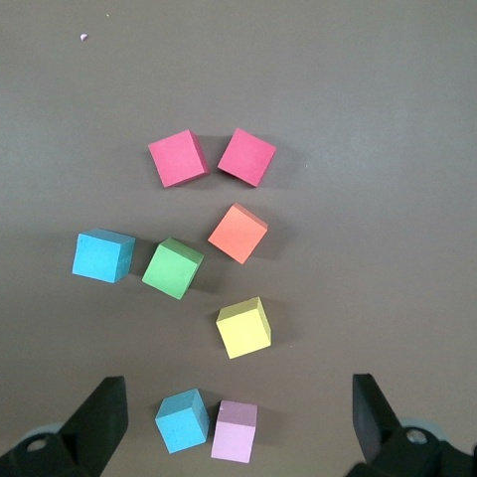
in this photo, which way does the blue block at <102, 250> have to slide to end up at the red foam cube at <178, 154>: right or left?
right
If the blue block at <102, 250> were slid to the red foam cube at <178, 154>, which way would it move in the image, down or up?
up
